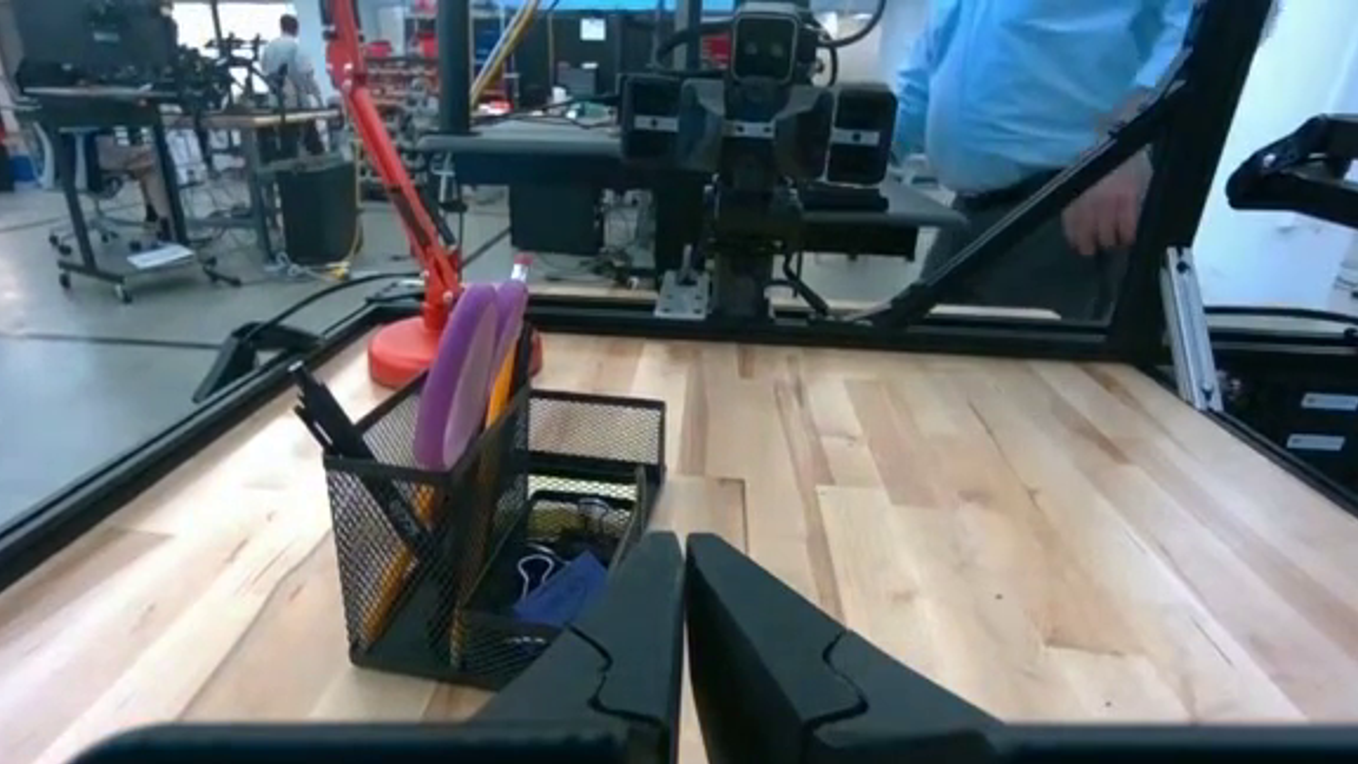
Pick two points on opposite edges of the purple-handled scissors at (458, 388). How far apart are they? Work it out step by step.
Real span: about 6.9 cm
Edges: (426, 467), (502, 282)
Span in pixels = sqrt((502 - 426)^2 + (467 - 282)^2) = 200 px
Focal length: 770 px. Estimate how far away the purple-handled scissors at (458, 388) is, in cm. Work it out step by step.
Depth = focal length * real span / span in pixels = 770 * 6.9 / 200 = 26.6 cm
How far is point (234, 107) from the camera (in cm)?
368.8
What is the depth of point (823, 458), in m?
0.51
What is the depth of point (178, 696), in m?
0.32
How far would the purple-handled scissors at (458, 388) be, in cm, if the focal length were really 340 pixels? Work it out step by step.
Depth = focal length * real span / span in pixels = 340 * 6.9 / 200 = 11.7 cm
